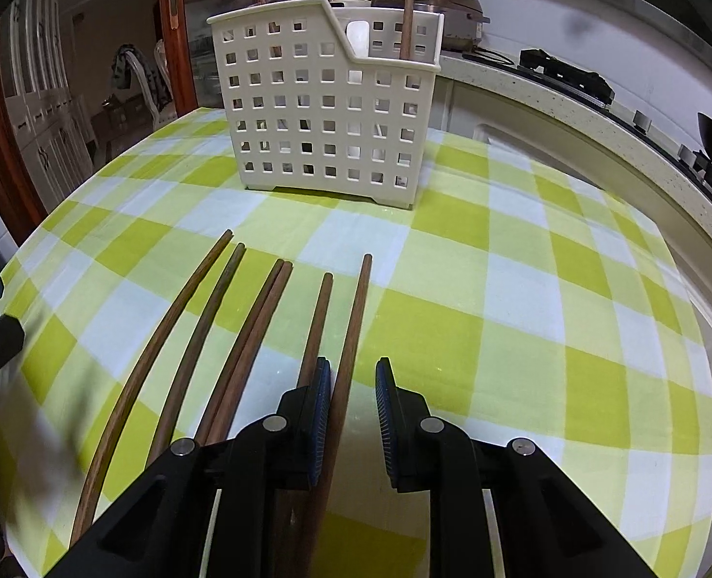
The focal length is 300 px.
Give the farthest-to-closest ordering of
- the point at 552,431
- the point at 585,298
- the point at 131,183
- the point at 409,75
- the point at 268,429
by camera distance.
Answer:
1. the point at 131,183
2. the point at 585,298
3. the point at 409,75
4. the point at 552,431
5. the point at 268,429

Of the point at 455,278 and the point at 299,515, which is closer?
the point at 299,515

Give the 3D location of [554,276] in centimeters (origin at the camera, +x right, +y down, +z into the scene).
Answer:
(14.0, -1.0, 17.8)

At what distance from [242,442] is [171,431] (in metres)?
0.075

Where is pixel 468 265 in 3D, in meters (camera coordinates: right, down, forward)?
(0.071, -0.015, 0.180)

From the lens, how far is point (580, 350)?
0.139 metres

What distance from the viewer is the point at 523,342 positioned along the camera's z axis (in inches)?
5.66

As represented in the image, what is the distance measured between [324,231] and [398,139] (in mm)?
78

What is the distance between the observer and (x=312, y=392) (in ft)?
0.298

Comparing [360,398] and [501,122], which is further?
[501,122]

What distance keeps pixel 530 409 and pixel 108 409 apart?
0.216 m

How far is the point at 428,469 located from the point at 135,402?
0.458 feet

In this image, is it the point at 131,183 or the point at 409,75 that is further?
the point at 131,183

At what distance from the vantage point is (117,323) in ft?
0.466

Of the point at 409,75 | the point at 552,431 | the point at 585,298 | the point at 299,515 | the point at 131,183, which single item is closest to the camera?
the point at 299,515

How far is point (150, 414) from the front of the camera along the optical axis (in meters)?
0.110

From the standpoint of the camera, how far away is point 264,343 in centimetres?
14.0

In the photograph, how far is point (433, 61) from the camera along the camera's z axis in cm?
15.4

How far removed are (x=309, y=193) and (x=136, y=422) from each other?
19.7cm

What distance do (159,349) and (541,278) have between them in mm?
238

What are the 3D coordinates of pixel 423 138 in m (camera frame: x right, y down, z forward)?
(0.042, -0.094, 0.167)

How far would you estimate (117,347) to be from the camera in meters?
0.131

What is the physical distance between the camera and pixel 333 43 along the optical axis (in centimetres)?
12.9
